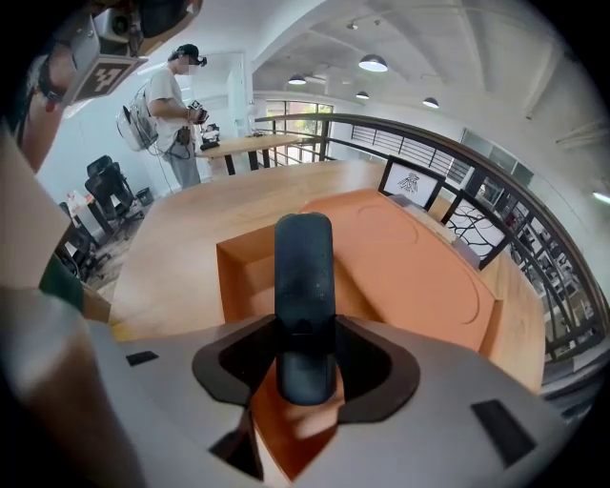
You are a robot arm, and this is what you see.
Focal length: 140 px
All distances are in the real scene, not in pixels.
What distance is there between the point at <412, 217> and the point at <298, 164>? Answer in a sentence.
It's about 486 millimetres.
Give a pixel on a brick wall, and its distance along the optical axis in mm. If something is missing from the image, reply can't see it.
can't see it
